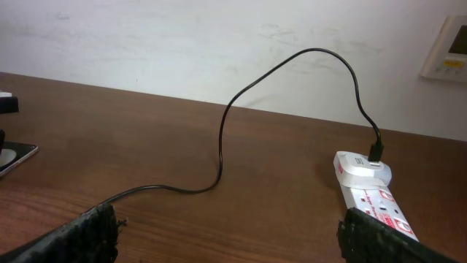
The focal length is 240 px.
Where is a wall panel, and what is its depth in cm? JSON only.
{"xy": [449, 47], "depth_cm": 48.6}
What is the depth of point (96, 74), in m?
0.652
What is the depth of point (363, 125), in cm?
60.6
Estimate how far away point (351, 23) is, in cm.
49.9
